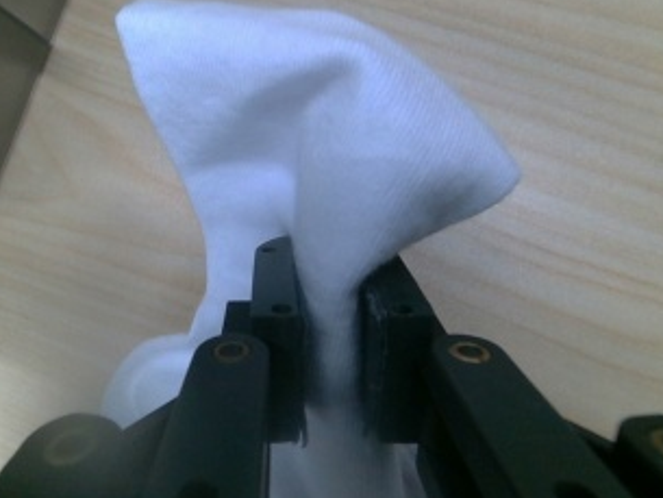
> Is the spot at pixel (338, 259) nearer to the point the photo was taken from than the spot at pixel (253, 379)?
nope
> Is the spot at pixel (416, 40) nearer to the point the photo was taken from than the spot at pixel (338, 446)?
nope
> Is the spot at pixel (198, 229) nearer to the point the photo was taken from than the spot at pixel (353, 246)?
nope
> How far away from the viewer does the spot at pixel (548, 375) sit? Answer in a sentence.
The spot at pixel (548, 375) sits about 138 mm away.
